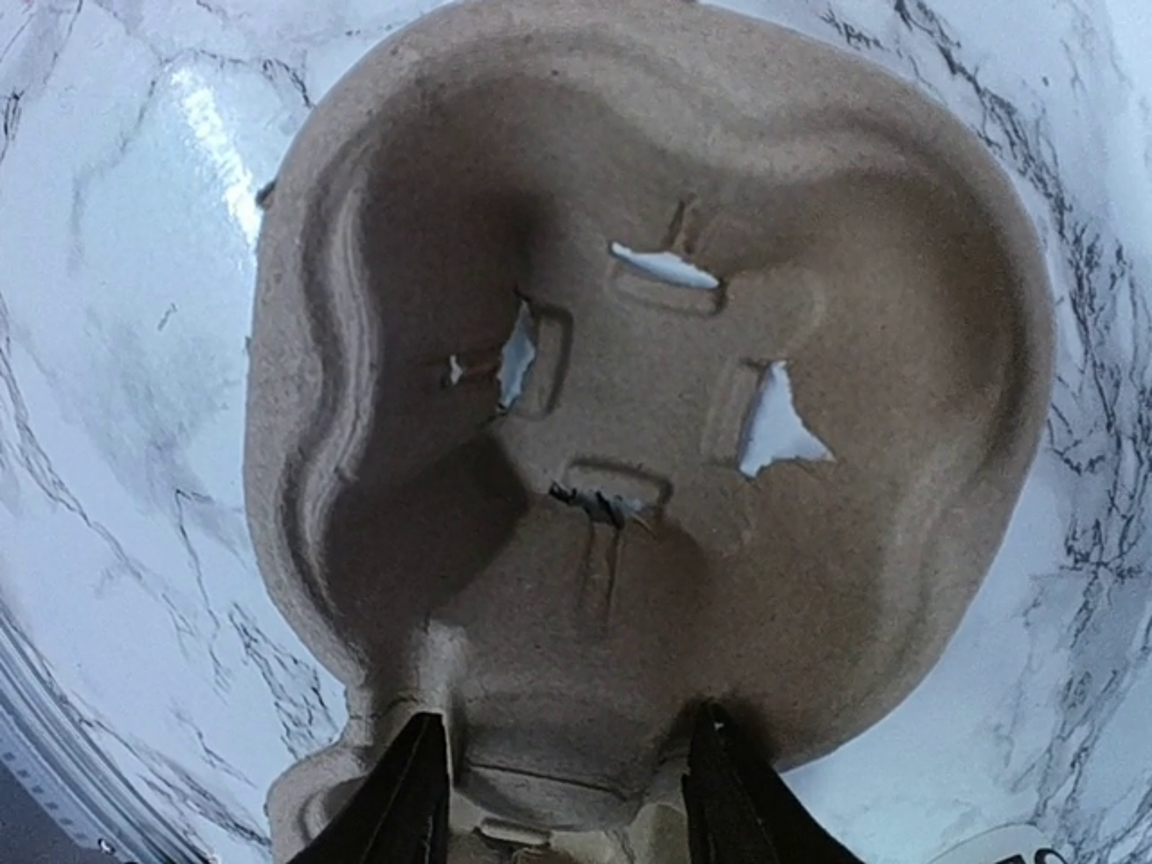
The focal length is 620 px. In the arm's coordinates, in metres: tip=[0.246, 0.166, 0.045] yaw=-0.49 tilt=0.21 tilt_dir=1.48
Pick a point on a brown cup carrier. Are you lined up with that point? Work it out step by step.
Brown cup carrier: at (733, 224)
Spot straight below the gripper: (568, 742)
Error right in the image: about 0.025 m
Error up in the image: about 0.081 m
Image right, in the arm's axes = (cos(yaw), sin(yaw)) = (cos(-0.49), sin(-0.49)) = (0.882, -0.471)
Image up, in the arm's axes = (-sin(yaw), cos(yaw)) = (0.471, 0.882)
Move = error right * image right + error up * image up = 0.025 * (0.882, -0.471) + 0.081 * (0.471, 0.882) = (0.060, 0.060) m
New position = tip + move = (0.246, 0.166) + (0.060, 0.060) = (0.306, 0.226) m
Length of the move = sqrt(0.060^2 + 0.060^2) = 0.085 m
Lined up (within 0.02 m)? 0.085 >= 0.02, so no
